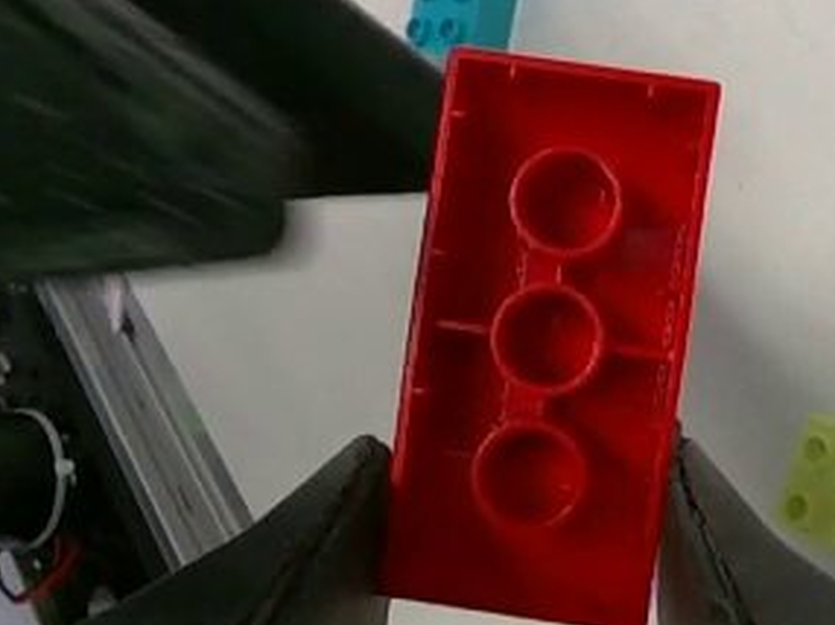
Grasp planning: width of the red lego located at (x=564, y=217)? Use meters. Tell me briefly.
Just about 0.031m.

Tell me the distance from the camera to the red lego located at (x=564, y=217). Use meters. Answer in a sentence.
It's 0.133m away.

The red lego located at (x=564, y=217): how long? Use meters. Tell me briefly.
Around 0.063m, longest side.

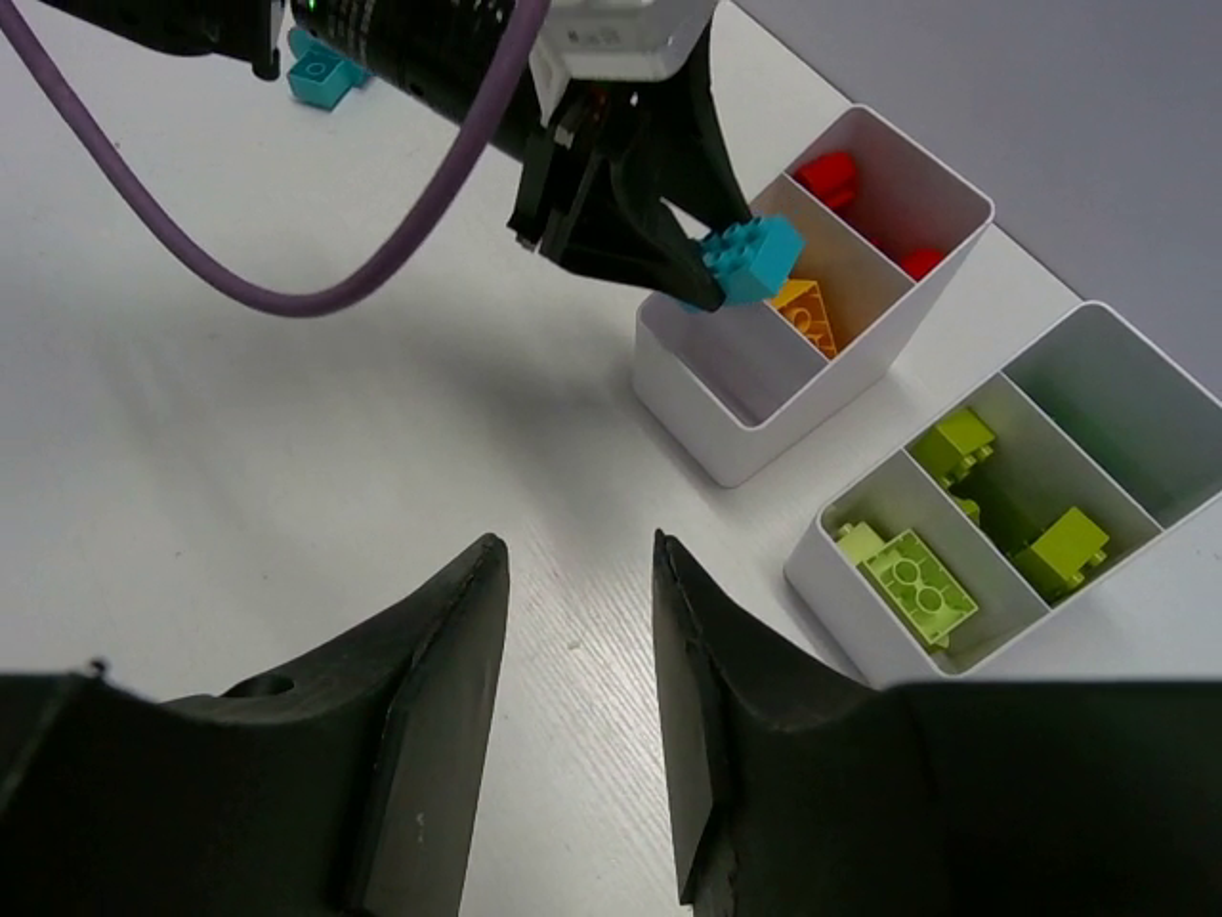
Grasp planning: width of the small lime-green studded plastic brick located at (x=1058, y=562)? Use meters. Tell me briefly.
Just about 0.037m.

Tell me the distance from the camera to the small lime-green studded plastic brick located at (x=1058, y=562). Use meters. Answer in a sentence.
It's 0.310m away.

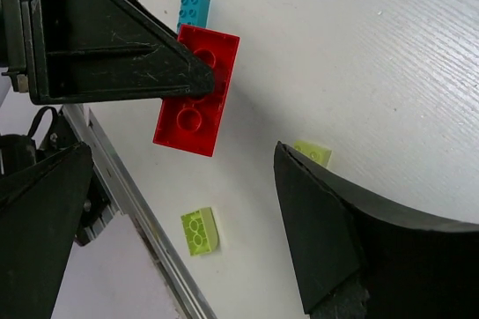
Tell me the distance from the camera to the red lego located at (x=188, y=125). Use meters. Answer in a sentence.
It's 0.179m away.

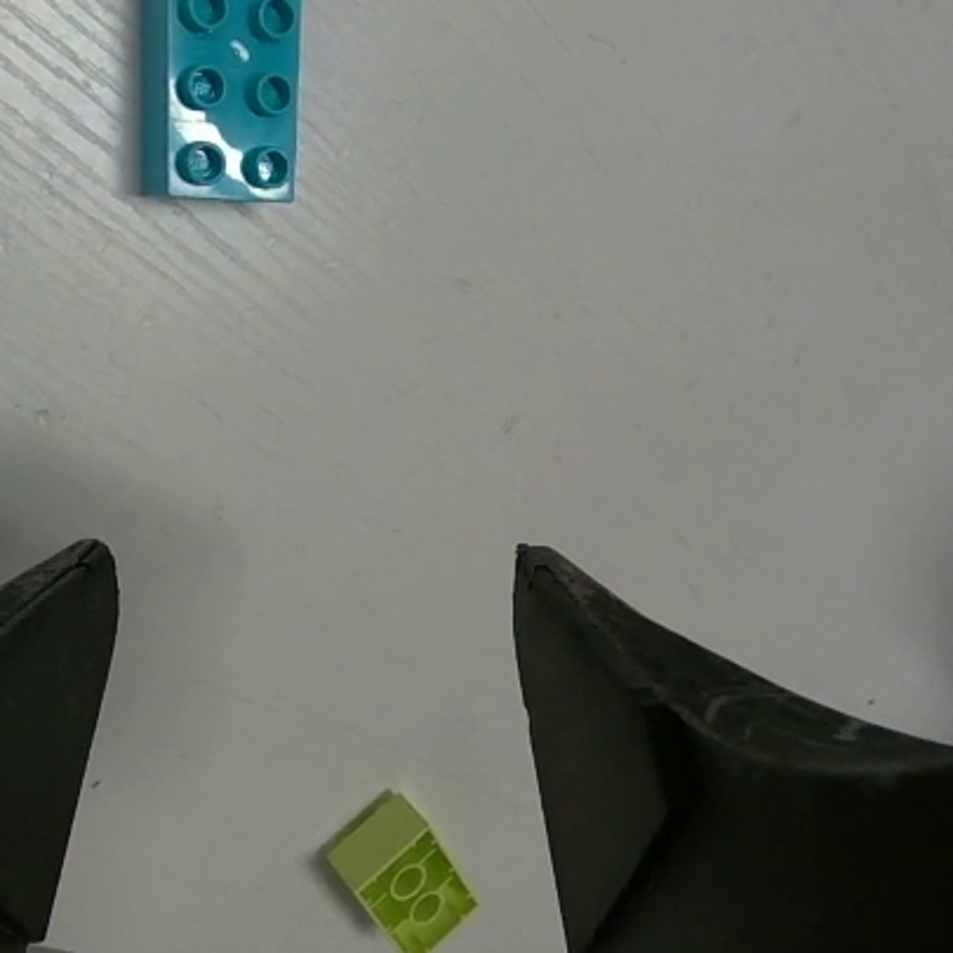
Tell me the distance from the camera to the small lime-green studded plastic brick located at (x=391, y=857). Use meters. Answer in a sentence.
It's 0.290m away.

